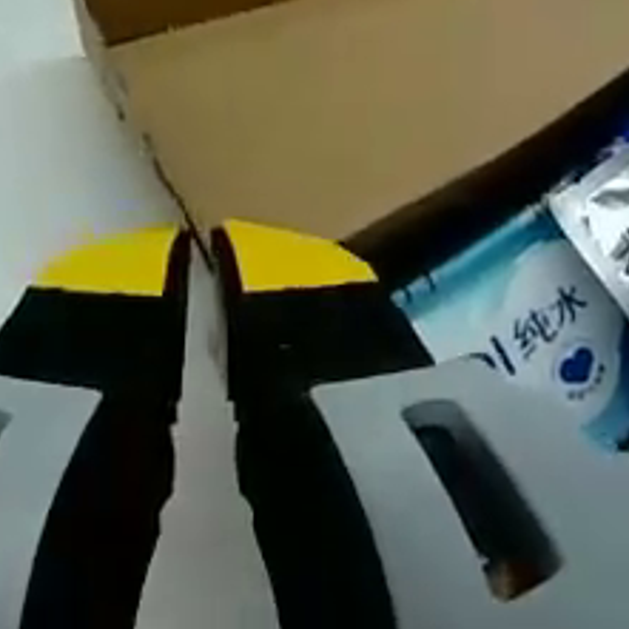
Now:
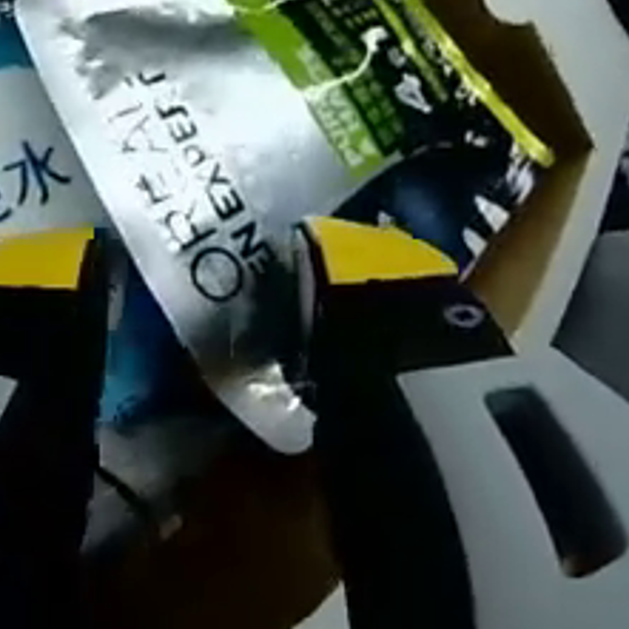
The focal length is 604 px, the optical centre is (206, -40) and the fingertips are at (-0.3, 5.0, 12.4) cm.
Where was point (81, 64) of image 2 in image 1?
[597, 230]
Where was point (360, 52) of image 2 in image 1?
out of view
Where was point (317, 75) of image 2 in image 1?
out of view
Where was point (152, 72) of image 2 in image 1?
out of view
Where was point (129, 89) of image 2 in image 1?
[622, 237]
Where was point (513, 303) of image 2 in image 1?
out of view
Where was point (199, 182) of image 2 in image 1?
out of view
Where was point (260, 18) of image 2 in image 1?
out of view
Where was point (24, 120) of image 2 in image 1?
[555, 274]
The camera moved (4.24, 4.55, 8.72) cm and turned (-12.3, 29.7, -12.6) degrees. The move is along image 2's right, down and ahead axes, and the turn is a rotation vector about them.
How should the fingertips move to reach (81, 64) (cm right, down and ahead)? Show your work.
Same point in image 1: (597, 230)
Lens distortion: too large to triangulate
Estimated depth ≈ 13.3 cm
Right of the camera = (x − centre x) × depth / focal length = (81 − 206) × 13.3 / 604 = -2.8 cm
Down from the camera = (y − centre y) × depth / focal length = (64 − (-40)) × 13.3 / 604 = 2.3 cm
Offset = (right, down, depth) − fingertips = (-2.8, 2.3, 13.3) − (-0.3, 5.0, 12.4) = (-2.5, -2.7, 0.9) cm
Between the fingers? no
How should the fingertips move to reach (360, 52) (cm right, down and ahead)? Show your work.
Same point in image 1: out of view, so can't triangulate
Estimated depth ≈ 18.5 cm
Right of the camera ≈ 4.9 cm
Down from the camera ≈ 2.9 cm
Offset = (right, down, depth) − fingertips = (4.9, 2.9, 18.5) − (-0.3, 5.0, 12.4) = (5.2, -2.1, 6.1) cm
Between the fingers? no
